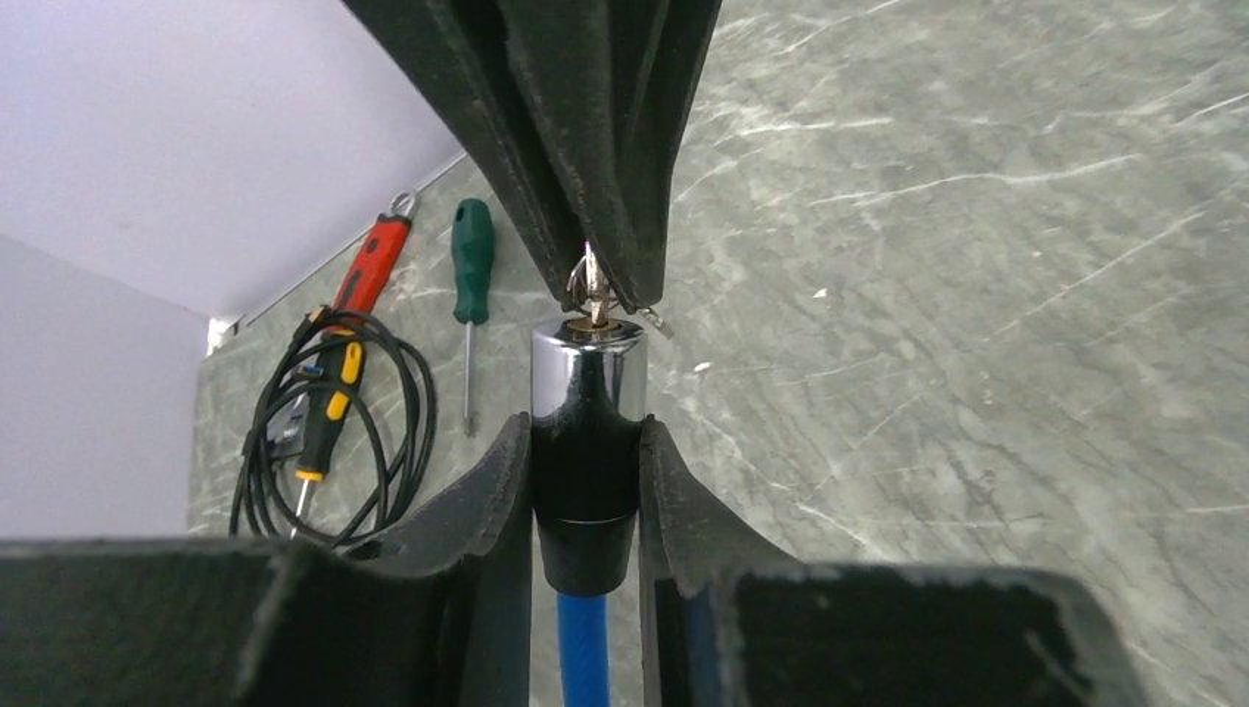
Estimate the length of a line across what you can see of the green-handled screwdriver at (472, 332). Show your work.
Actual size ≈ 15.6 cm
Opposite edges: (472, 199), (472, 435)
Size in the image = 435 - 199 = 236 px
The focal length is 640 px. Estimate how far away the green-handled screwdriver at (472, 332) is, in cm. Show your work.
Depth = focal length * actual size / size in the image = 640 * 15.6 / 236 = 42.3 cm
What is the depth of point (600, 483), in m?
0.133
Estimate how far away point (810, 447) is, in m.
0.280
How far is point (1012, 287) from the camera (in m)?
0.263
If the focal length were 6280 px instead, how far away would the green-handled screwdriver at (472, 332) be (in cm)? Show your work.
Depth = focal length * actual size / size in the image = 6280 * 15.6 / 236 = 415.1 cm
